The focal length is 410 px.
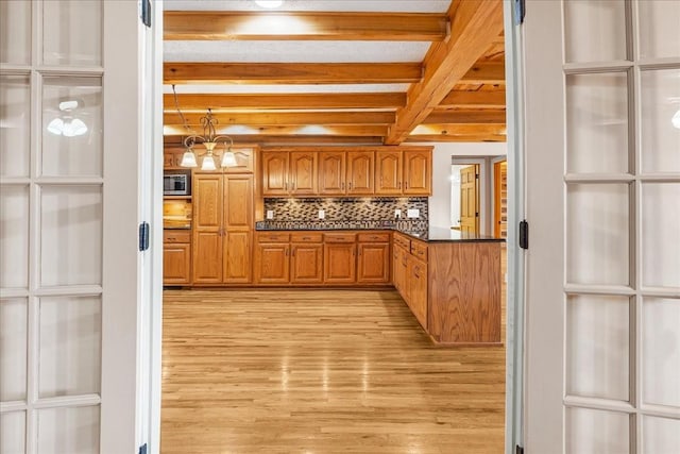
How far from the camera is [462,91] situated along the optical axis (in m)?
4.75

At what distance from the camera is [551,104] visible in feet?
4.29

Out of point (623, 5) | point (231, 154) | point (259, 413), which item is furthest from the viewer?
point (231, 154)

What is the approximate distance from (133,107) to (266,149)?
549cm

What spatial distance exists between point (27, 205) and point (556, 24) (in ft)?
5.92

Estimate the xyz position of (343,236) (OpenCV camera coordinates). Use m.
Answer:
(0.06, 0.15, 6.42)

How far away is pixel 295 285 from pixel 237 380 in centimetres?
350

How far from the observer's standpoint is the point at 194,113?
5789 mm

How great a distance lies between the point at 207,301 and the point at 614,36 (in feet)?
17.6

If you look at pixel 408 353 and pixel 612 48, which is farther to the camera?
pixel 408 353

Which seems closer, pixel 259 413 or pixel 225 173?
pixel 259 413

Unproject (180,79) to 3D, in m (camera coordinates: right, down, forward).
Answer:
(-1.49, -1.38, 3.81)

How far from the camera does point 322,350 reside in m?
3.59

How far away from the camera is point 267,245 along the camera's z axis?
252 inches

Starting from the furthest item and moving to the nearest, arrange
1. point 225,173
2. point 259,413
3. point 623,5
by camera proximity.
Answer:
point 225,173, point 259,413, point 623,5

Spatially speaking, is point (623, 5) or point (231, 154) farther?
point (231, 154)

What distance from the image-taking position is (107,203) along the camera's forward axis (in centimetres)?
134

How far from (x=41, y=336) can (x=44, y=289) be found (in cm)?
16

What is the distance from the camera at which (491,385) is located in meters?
2.87

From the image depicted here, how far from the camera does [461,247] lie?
3.81m

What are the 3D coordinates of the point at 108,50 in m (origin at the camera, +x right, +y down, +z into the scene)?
(-0.75, -0.57, 1.33)

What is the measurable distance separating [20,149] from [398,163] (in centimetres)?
591

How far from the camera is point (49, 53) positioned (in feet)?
4.37
